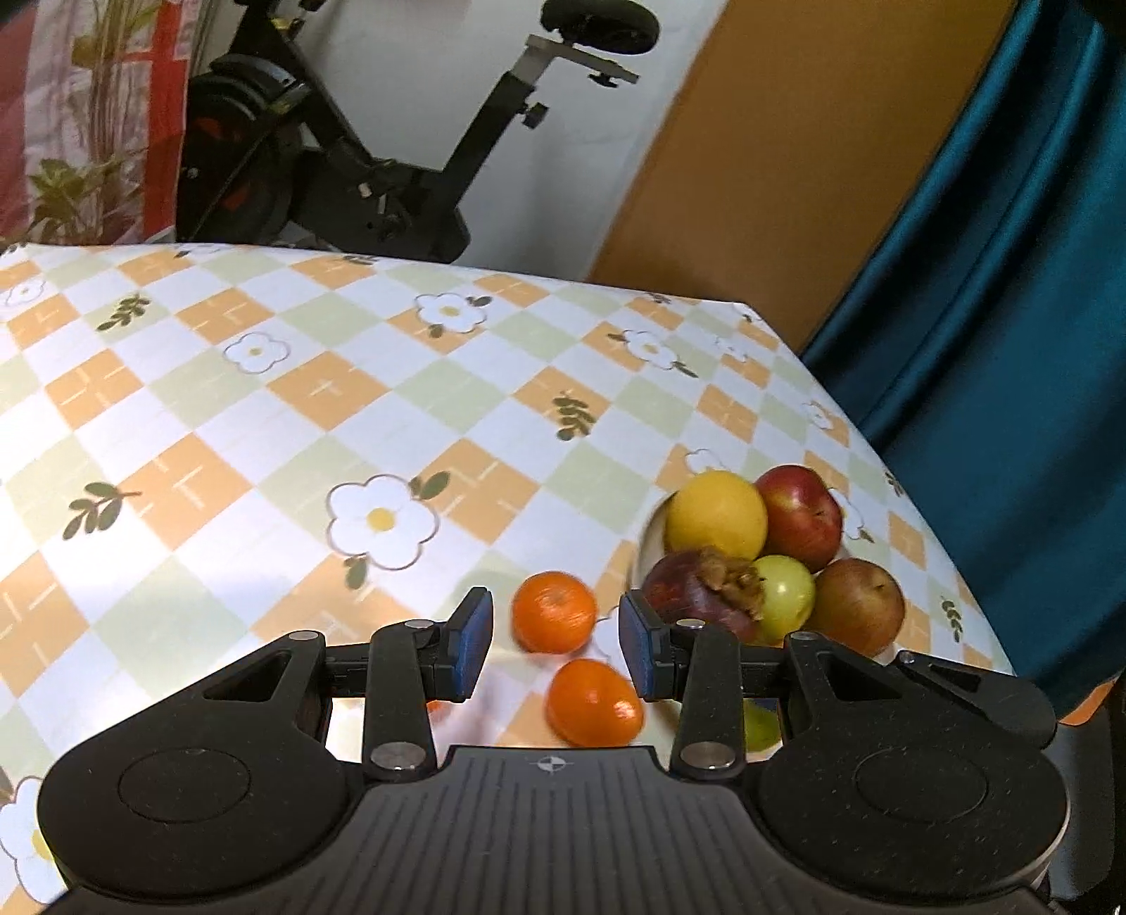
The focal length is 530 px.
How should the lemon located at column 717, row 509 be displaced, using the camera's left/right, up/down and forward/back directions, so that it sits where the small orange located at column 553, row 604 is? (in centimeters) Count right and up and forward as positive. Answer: (-8.3, -3.6, -4.3)
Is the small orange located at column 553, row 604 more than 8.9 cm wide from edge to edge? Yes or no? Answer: No.
